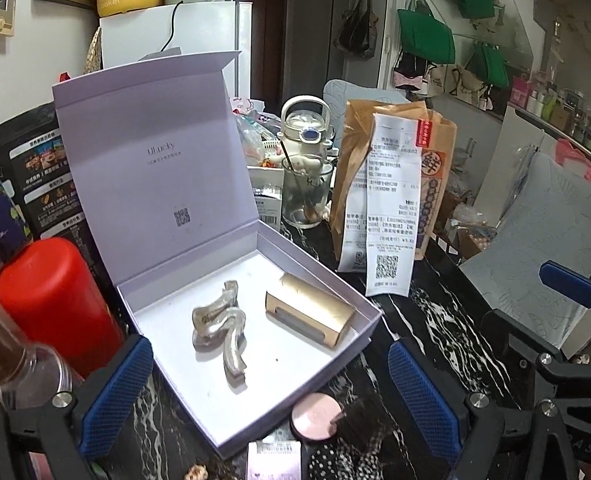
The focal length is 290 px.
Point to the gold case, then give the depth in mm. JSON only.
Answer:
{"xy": [308, 313], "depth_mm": 318}

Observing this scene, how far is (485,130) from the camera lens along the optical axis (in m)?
1.734

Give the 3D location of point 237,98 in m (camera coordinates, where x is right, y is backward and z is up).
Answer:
(-0.184, -0.879, 0.475)

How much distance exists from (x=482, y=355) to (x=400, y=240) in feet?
0.680

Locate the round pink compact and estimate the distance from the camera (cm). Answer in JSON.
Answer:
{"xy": [315, 415], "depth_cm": 24.3}

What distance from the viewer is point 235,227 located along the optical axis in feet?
1.297

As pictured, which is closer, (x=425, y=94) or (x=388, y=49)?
(x=388, y=49)

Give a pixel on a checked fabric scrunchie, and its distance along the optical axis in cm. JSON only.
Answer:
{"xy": [346, 470], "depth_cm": 19.8}

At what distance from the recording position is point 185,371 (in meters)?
0.280

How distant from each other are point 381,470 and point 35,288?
1.177 feet

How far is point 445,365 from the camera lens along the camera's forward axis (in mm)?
316

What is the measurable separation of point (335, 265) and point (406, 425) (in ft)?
0.840

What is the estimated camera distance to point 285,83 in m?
3.437

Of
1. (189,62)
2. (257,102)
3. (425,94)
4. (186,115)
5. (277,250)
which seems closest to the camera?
(189,62)

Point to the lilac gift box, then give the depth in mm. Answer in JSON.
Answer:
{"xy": [155, 313], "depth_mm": 333}

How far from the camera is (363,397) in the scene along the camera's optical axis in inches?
11.07

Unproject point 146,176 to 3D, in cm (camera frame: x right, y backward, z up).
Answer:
(-17.0, -30.1, 7.5)

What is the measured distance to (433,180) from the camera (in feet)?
1.230

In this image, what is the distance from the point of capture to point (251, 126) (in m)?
0.501

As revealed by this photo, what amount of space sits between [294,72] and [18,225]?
3.692 m

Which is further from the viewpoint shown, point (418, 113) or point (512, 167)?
point (512, 167)
